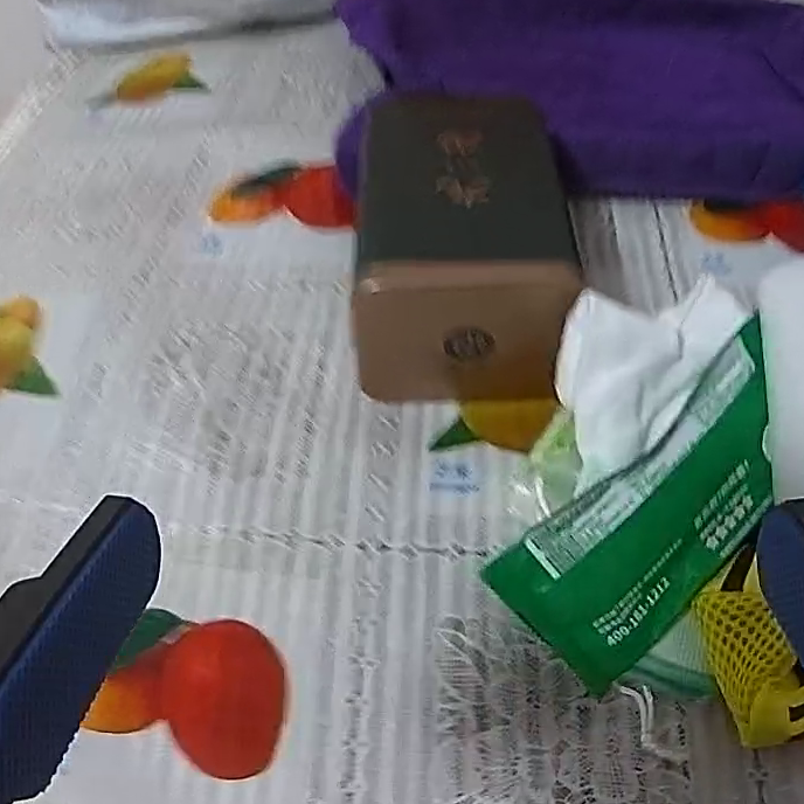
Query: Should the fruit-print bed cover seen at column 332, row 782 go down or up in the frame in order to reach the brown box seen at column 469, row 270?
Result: up
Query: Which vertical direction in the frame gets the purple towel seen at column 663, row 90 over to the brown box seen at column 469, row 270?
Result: down
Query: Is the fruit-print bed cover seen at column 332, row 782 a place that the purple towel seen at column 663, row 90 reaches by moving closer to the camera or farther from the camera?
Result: closer
